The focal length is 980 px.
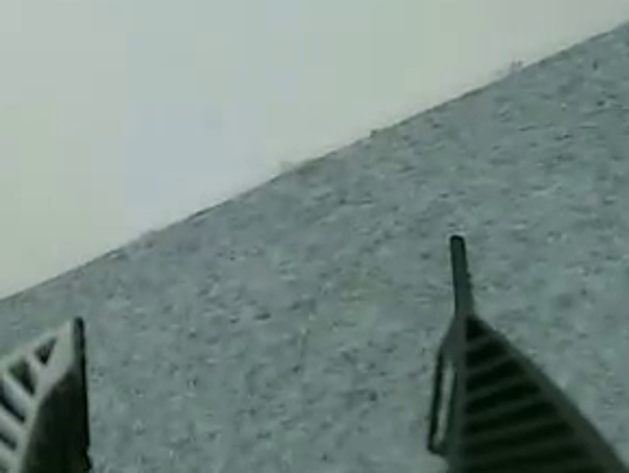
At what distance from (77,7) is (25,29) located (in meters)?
0.026

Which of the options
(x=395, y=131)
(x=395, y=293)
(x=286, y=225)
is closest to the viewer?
(x=395, y=293)

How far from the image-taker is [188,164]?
486 mm

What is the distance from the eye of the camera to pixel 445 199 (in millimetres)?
430

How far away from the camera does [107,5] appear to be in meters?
0.440

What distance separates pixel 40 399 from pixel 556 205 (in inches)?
12.70

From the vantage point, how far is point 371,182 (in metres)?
0.463

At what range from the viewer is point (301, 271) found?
421 millimetres

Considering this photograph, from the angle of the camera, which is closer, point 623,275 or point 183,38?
point 623,275

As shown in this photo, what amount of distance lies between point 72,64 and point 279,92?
10.3cm

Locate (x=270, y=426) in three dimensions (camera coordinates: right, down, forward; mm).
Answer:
(-15, 66, 348)

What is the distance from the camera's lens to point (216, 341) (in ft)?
1.310

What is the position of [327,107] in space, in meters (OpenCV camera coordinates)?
(0.007, -0.064, 0.493)

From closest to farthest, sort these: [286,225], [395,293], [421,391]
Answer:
[421,391] → [395,293] → [286,225]

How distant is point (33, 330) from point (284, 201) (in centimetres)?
13.4

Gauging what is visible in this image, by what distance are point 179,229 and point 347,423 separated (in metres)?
0.180

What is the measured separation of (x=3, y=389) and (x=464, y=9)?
0.418 meters

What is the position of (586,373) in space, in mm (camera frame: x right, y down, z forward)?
(84, 42, 323)

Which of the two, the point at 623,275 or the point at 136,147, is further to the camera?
the point at 136,147

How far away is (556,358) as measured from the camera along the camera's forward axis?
1.090ft

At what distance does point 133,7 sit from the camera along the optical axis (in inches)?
17.46

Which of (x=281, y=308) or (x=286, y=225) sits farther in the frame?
(x=286, y=225)

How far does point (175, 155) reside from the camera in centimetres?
48.2
